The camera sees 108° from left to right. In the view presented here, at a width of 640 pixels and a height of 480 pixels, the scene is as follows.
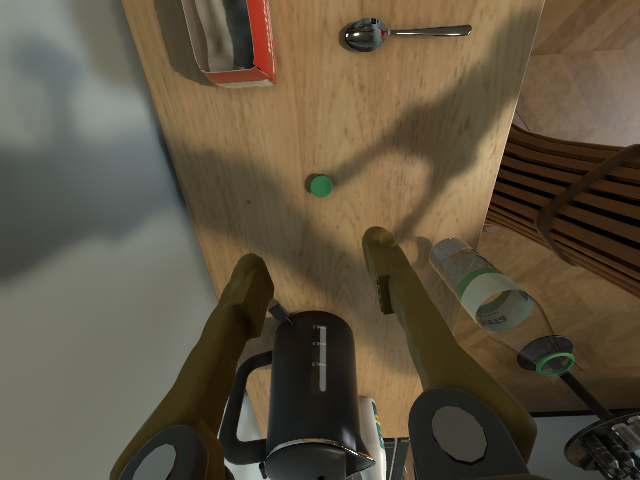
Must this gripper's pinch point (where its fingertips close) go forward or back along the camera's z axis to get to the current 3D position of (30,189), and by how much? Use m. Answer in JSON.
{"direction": "forward", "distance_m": 0.037}

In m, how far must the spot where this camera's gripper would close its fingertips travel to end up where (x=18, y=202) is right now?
0.214

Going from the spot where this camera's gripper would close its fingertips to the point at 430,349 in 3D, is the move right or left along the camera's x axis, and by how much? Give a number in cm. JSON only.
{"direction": "right", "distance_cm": 3.2}

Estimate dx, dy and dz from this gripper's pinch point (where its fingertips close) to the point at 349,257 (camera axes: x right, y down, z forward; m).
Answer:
(0.051, 0.015, 0.255)

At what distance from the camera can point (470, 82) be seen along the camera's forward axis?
0.282 meters

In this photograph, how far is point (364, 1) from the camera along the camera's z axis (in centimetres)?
24.9

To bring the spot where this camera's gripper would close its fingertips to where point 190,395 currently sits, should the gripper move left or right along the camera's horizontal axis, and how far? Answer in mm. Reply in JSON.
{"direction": "left", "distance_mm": 35}

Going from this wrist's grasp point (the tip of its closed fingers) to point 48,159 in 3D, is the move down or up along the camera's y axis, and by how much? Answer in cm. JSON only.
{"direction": "up", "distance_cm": 7.6}

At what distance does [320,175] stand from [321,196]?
0.094 feet

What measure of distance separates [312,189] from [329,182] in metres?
0.025

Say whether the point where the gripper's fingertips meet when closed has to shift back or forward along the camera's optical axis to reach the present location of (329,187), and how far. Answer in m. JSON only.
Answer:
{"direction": "forward", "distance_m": 0.189}

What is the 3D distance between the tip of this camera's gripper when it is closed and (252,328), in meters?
0.048

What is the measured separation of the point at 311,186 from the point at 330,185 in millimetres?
26

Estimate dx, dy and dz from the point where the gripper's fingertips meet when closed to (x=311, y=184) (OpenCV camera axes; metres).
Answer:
(-0.009, -0.089, 0.187)

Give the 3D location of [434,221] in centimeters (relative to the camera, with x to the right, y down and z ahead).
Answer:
(17.6, -2.8, 36.3)

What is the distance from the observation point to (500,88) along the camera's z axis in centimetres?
28.5

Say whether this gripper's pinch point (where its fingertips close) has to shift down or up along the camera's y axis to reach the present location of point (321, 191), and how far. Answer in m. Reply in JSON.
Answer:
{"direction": "up", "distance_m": 0.081}

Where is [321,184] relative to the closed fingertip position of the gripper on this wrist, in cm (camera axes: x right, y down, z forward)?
(0.4, -8.9, 18.7)

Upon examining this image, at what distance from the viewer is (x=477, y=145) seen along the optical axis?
31.4 centimetres

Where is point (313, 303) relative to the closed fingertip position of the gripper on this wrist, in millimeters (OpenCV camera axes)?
(-10, 103, 299)
